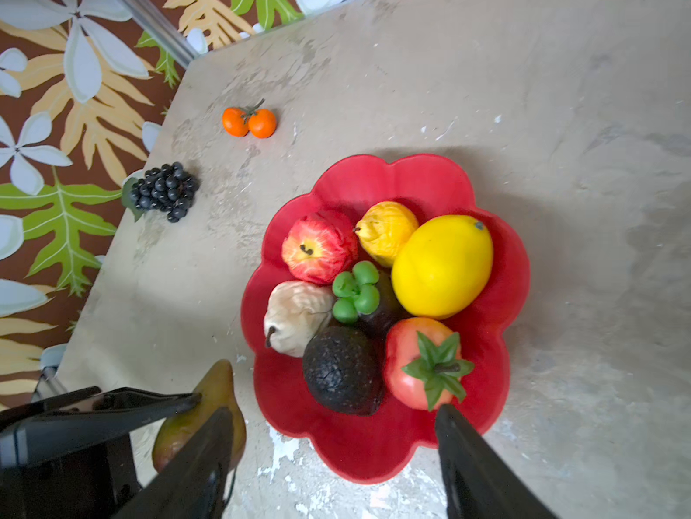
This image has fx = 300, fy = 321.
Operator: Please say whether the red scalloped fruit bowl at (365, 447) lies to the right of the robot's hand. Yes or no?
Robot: Yes
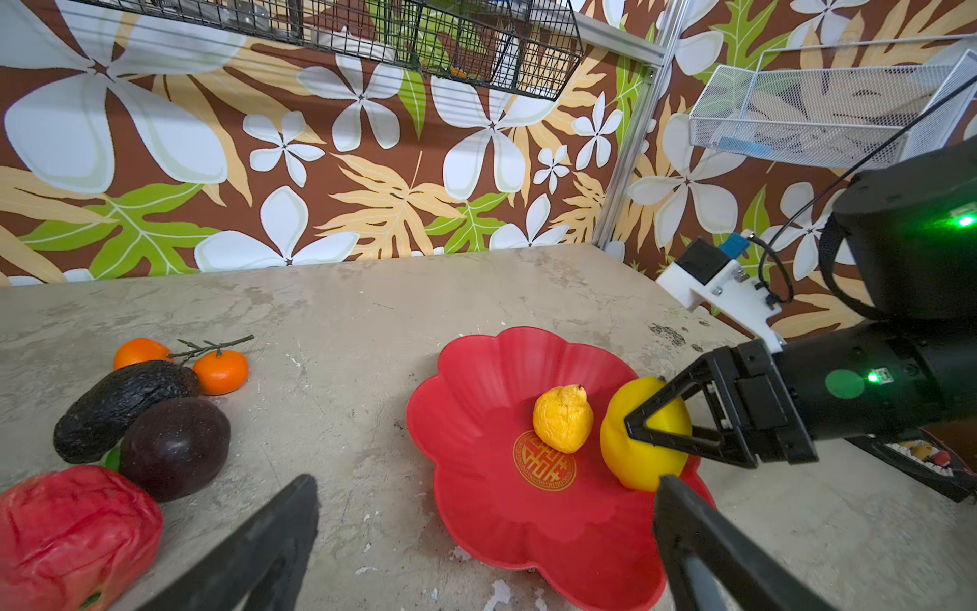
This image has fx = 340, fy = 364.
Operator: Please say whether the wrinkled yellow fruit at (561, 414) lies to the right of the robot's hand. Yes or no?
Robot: Yes
